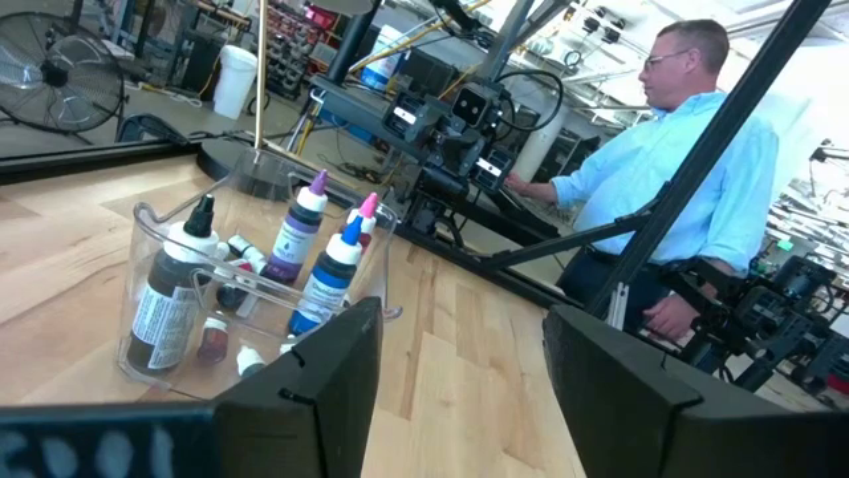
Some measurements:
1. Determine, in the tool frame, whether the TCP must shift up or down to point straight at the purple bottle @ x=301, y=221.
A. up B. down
B
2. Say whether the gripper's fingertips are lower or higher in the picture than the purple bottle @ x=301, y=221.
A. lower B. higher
A
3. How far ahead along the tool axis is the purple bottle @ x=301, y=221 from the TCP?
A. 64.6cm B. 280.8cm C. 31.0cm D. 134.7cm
C
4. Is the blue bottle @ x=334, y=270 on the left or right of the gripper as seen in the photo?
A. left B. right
A
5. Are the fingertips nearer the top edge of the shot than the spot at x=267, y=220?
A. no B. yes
A
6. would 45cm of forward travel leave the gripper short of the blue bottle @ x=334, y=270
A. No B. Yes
A
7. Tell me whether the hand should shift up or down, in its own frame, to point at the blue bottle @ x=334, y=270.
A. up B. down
B
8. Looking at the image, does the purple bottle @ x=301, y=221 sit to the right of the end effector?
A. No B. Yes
A
